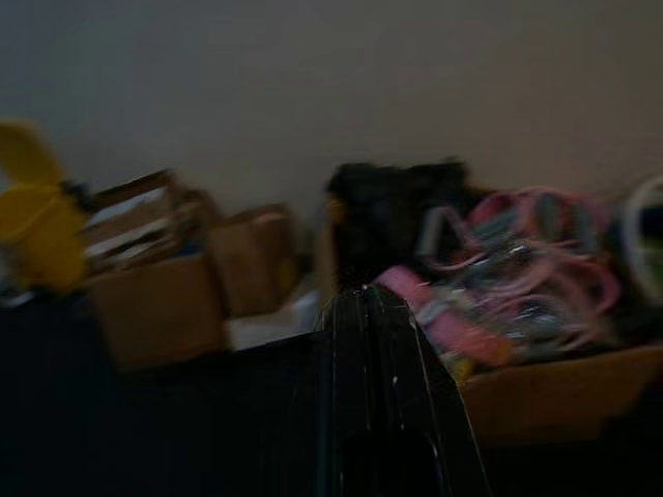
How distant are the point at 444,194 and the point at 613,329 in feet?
1.163

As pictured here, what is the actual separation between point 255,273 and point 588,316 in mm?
625

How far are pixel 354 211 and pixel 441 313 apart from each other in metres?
0.283

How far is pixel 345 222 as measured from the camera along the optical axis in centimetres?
82.7

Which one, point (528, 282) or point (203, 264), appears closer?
point (528, 282)

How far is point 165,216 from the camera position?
0.898 m

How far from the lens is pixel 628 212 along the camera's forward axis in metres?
0.751

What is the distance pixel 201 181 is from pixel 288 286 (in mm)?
344

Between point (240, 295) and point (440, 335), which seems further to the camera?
point (240, 295)

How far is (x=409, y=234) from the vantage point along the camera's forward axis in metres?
0.770

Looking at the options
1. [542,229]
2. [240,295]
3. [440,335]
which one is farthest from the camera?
[240,295]

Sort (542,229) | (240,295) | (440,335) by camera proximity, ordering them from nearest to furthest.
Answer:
1. (440,335)
2. (542,229)
3. (240,295)

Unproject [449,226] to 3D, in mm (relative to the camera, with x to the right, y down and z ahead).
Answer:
(203, -37, 775)

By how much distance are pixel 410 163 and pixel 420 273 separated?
0.275 m

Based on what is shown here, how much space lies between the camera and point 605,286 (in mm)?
711

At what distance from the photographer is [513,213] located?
0.715 meters

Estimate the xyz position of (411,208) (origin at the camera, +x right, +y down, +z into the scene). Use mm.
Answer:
(139, -71, 793)

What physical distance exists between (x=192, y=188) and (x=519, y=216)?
2.487 ft

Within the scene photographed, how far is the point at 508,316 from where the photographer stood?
2.223 feet

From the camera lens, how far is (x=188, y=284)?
91.2 cm

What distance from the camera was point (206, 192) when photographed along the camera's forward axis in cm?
107.9

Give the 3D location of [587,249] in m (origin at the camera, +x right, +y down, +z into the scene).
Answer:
(0.417, 0.004, 0.709)
